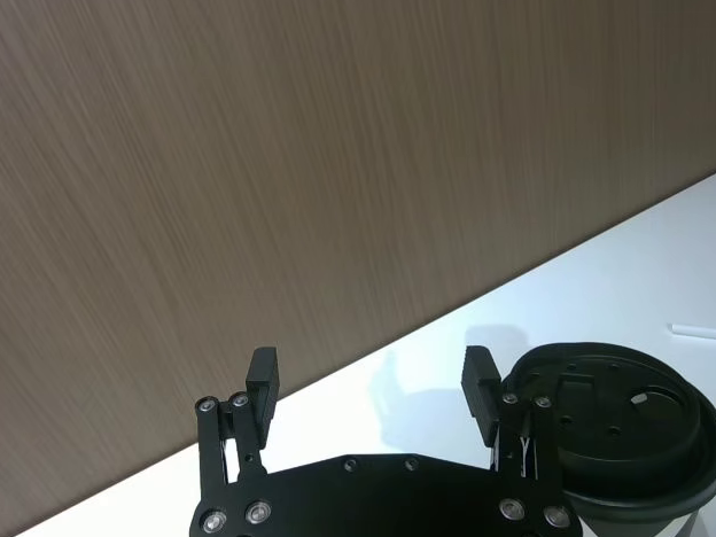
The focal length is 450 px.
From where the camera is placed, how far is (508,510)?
0.391 ft

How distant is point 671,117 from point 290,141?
1.532ft

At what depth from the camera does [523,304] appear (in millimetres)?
446

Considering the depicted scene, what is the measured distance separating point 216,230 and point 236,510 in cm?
25.5

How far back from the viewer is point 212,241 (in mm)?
346

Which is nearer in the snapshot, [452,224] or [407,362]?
[407,362]

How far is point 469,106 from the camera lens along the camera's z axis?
0.411 metres

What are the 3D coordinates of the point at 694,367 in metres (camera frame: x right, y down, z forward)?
(0.242, 0.071, 0.322)

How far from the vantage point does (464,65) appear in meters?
0.396

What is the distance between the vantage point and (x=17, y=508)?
0.338m

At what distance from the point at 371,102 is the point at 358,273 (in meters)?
0.147

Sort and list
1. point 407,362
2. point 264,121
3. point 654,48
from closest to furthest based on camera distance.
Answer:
point 264,121 < point 407,362 < point 654,48

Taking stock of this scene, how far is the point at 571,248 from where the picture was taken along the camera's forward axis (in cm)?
52.4

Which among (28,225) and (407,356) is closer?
(28,225)

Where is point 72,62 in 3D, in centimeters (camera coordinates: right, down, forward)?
(-17.8, -12.8, 27.7)

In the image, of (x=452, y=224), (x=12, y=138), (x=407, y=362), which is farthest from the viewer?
(x=452, y=224)

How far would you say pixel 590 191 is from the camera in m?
0.511

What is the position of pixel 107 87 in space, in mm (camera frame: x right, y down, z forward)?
(-162, -117, 288)

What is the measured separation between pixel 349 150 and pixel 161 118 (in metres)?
0.144

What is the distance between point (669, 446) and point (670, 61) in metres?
0.503

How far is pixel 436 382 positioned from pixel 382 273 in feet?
0.360

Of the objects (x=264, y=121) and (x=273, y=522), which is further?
(x=264, y=121)

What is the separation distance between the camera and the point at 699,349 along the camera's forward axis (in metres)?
0.337
